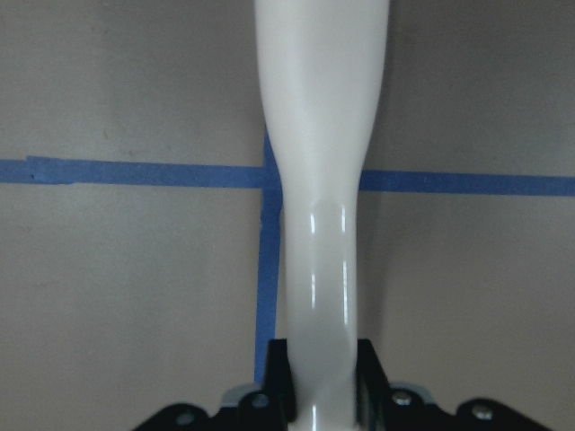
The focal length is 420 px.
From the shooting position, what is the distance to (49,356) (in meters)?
0.198

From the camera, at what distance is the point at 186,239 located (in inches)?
7.42

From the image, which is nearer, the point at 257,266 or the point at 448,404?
the point at 257,266

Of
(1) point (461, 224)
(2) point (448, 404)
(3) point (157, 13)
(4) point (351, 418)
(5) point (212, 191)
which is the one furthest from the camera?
(2) point (448, 404)

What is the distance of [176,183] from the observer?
7.10 inches

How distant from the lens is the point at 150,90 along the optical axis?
0.168 m

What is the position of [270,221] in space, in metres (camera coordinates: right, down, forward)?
(-0.010, 0.004, 0.191)

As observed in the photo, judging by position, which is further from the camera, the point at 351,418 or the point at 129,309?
the point at 129,309

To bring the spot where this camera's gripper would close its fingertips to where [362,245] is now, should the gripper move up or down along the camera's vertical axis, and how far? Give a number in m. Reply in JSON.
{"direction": "up", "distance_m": 0.044}

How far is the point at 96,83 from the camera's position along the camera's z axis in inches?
6.46

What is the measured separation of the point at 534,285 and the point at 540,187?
0.055 meters

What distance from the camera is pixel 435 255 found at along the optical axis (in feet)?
0.681

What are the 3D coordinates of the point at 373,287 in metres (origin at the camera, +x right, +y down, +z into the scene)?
(0.040, 0.038, 0.209)

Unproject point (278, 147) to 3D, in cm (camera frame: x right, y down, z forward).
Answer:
(-0.5, -2.1, 13.5)

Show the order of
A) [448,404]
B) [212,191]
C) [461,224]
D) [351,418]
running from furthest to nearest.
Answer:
[448,404] > [461,224] > [212,191] > [351,418]

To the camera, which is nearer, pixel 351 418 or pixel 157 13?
pixel 351 418

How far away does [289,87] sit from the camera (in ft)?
0.410

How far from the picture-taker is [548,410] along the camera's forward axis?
9.89 inches

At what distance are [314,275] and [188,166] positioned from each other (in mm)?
80

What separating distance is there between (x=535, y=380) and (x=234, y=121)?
0.226 m

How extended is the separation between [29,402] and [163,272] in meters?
0.098

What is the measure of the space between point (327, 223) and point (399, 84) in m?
0.084

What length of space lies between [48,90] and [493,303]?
0.233 meters

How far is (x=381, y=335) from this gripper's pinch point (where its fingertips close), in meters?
0.069

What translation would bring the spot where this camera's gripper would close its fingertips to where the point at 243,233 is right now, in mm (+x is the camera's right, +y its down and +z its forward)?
(-34, -51, 32)

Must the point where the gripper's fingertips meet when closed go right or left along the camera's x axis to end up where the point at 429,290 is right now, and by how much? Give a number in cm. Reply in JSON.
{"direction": "right", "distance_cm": 5.9}

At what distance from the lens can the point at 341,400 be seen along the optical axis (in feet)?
0.445
